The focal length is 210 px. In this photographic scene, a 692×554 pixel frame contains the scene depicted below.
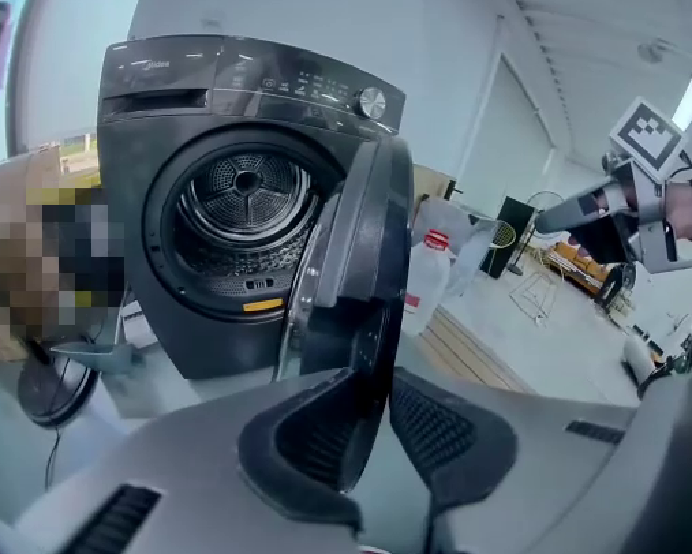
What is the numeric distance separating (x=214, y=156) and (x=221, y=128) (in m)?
0.049

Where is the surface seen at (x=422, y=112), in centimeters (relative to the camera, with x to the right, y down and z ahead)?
(49.5, -113.0, 111.8)

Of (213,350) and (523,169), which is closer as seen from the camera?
(213,350)

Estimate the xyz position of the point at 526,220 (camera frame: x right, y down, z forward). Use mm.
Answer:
(2138, -680, 1883)

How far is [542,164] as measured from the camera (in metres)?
2.645

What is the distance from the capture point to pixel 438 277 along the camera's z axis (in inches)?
34.07

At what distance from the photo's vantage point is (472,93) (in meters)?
1.162

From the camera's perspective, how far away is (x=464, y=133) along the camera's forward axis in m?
1.376

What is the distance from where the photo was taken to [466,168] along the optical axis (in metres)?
1.696

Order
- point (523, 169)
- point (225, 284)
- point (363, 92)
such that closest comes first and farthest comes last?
1. point (363, 92)
2. point (225, 284)
3. point (523, 169)

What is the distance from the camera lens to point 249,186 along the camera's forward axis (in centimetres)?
75.3

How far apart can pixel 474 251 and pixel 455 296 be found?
49.8 centimetres

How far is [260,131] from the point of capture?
0.299 metres

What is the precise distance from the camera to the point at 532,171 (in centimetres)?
254.6

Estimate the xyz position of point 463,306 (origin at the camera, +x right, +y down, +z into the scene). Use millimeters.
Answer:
(1040, 269, 1656)

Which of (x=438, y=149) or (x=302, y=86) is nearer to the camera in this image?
(x=302, y=86)

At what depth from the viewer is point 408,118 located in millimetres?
1110

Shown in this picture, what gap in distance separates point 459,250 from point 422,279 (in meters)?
0.668

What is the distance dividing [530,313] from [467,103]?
2.234 metres

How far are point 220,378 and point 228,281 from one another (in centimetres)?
35.9

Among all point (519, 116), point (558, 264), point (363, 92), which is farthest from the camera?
point (558, 264)

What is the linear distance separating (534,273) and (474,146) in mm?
2793

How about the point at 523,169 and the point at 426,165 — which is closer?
the point at 426,165
